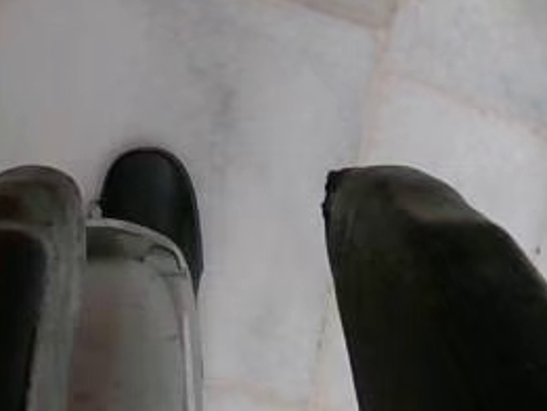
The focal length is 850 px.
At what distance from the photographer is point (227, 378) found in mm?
641

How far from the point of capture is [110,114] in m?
0.606

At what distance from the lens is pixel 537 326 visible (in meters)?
0.068

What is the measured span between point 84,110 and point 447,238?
553 mm

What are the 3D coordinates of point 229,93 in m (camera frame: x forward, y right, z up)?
(0.615, -0.033, 0.082)

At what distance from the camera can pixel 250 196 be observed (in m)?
0.627

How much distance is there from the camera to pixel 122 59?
1.975 ft

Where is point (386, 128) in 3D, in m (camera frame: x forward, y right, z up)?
(0.634, 0.081, 0.057)

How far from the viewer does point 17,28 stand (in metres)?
0.590

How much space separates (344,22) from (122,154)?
18.9cm

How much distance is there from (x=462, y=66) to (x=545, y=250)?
15.2 centimetres

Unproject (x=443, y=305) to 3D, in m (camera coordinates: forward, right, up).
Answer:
(0.072, 0.013, -0.008)

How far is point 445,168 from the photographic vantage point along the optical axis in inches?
25.35

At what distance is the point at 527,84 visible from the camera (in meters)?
0.644

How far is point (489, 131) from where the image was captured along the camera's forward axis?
0.644 m

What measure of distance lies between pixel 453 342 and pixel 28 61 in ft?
1.874
